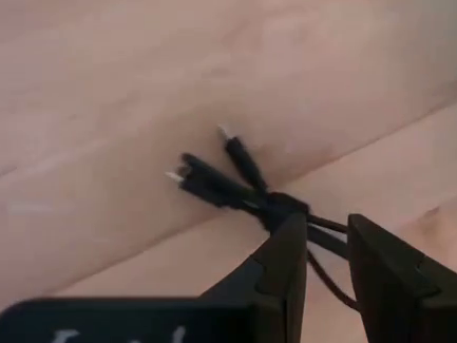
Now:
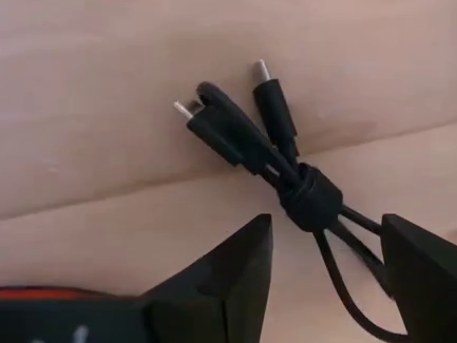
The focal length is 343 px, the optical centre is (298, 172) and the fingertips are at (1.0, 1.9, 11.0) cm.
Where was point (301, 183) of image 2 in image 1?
[272, 208]
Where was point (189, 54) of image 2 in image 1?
[171, 133]
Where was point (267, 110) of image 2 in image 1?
[237, 160]
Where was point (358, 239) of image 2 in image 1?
[340, 240]
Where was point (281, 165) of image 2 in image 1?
[253, 198]
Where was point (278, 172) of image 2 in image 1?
[254, 204]
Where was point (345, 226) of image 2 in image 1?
[325, 232]
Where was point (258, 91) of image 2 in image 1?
[227, 147]
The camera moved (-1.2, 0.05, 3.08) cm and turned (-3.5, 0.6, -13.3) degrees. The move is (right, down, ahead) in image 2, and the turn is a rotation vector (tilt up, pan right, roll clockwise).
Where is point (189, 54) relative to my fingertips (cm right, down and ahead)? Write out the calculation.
Match in image 1: (171, 133)
Lens distortion: small
With the camera's turn undone = (171, 133) rotated by (3.5, -0.6, 13.3) degrees = (180, 82)
Shift in y = 82 - 54 = 28 px
Pixels from centre = 82 - 172 = -90 px
Depth = (focal length * move down - pixels from centre * move ahead) / shift = (343 * 0.05 - (-90) * 3.08) / 28 = (17.15 - (-277.2)) / 28 = 294.35 / 28 = 10.5 cm
Right of the camera = (x - centre x) * depth / focal length = (189 - 298) * 10.5 / 343 = -3.3 cm
Down from the camera = (y - centre y) * depth / focal length = (54 - 172) * 10.5 / 343 = -3.6 cm
Offset = (right, down, depth) - fingertips = (-3.3, -3.6, 10.5) - (1.0, 1.9, 11.0) = (-4.3, -5.5, -0.5) cm
Between the fingers? no
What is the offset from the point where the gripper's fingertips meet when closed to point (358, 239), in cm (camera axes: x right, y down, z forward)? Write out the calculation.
Match in image 1: (340, 240)
Lens distortion: small
With the camera's turn undone = (340, 240) rotated by (3.5, -0.6, 13.3) degrees = (322, 226)
Shift in x = 322 - 358 = -36 px
Pixels from centre = 322 - 298 = 24 px
Depth = (focal length * move right - pixels from centre * move ahead) / shift = (343 * (-1.2) - 24 * 3.08) / (-36) = (-411.6 - 73.92) / (-36) = -485.52 / (-36) = 13.5 cm
Right of the camera = (x - centre x) * depth / focal length = (358 - 298) * 13.5 / 343 = 2.4 cm
Down from the camera = (y - centre y) * depth / focal length = (239 - 172) * 13.5 / 343 = 2.6 cm
Offset = (right, down, depth) - fingertips = (2.4, 2.6, 13.5) - (1.0, 1.9, 11.0) = (1.4, 0.7, 2.5) cm
Between the fingers? no
